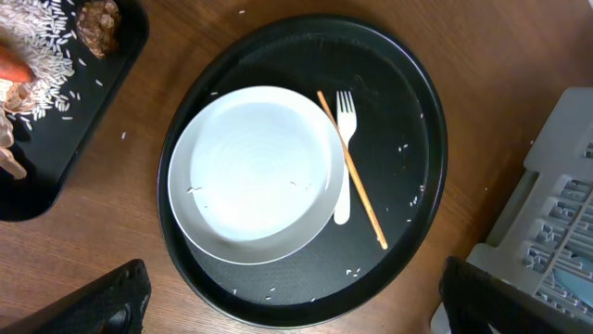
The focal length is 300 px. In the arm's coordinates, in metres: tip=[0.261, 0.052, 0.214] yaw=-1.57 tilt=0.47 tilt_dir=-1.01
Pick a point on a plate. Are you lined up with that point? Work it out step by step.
Plate: pixel (256, 168)
Spot straight below the gripper: (207, 156)
Error right in the picture ≈ 0.050 m
Error up in the picture ≈ -0.016 m
Picture right, in the arm's axes = (cos(yaw), sin(yaw)) = (cos(-1.57), sin(-1.57)) = (0.001, -1.000)
Picture up, in the arm's axes = (-sin(yaw), cos(yaw)) = (1.000, 0.001)
Move = error right * picture right + error up * picture up = 0.050 * (0.001, -1.000) + (-0.016) * (1.000, 0.001) = (-0.016, -0.050) m
New position = tip + move = (0.261, 0.052) + (-0.016, -0.050) = (0.245, 0.002) m
Length of the move = sqrt((-0.016)^2 + (-0.050)^2) = 0.052 m
Lined up (within 0.02 m)? 0.052 >= 0.02, so no
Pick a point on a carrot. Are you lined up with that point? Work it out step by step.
Carrot: pixel (15, 70)
Spot straight below the gripper: (207, 156)
Error right in the picture ≈ -0.134 m
Error up in the picture ≈ 0.074 m
Picture right, in the arm's axes = (cos(yaw), sin(yaw)) = (cos(-1.57), sin(-1.57)) = (0.001, -1.000)
Picture up, in the arm's axes = (-sin(yaw), cos(yaw)) = (1.000, 0.001)
Move = error right * picture right + error up * picture up = -0.134 * (0.001, -1.000) + 0.074 * (1.000, 0.001) = (0.074, 0.134) m
New position = tip + move = (0.261, 0.052) + (0.074, 0.134) = (0.335, 0.186) m
Length of the move = sqrt(0.074^2 + 0.134^2) = 0.153 m
Lined up (within 0.02 m)? 0.153 >= 0.02, so no
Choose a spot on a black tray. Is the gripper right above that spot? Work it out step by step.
Black tray: pixel (324, 52)
Spot straight below the gripper: (207, 156)
Error right in the picture ≈ 0.127 m
Error up in the picture ≈ 0.107 m
Picture right, in the arm's axes = (cos(yaw), sin(yaw)) = (cos(-1.57), sin(-1.57)) = (0.001, -1.000)
Picture up, in the arm's axes = (-sin(yaw), cos(yaw)) = (1.000, 0.001)
Move = error right * picture right + error up * picture up = 0.127 * (0.001, -1.000) + 0.107 * (1.000, 0.001) = (0.107, -0.127) m
New position = tip + move = (0.261, 0.052) + (0.107, -0.127) = (0.368, -0.075) m
Length of the move = sqrt(0.107^2 + (-0.127)^2) = 0.166 m
Lined up (within 0.02 m)? 0.166 >= 0.02, so no
